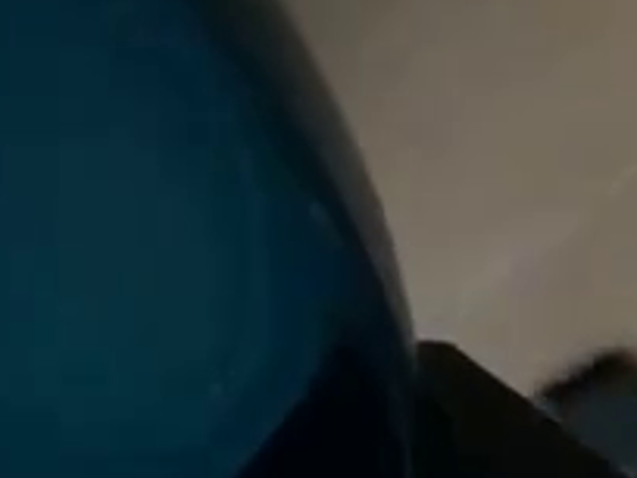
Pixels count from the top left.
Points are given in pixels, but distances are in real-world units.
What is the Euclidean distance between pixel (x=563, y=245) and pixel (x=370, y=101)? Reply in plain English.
Roughly 5.9 centimetres in a straight line.
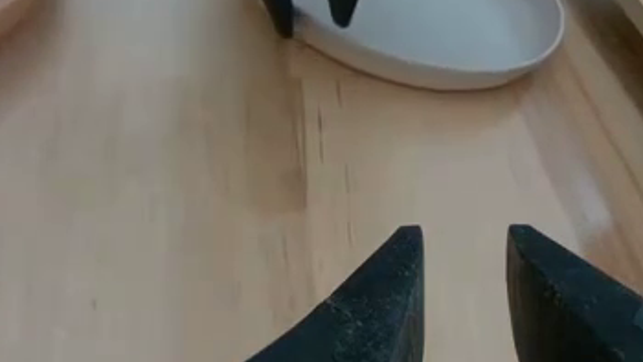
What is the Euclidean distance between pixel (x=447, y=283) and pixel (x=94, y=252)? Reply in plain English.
Roughly 11.0 centimetres in a straight line.
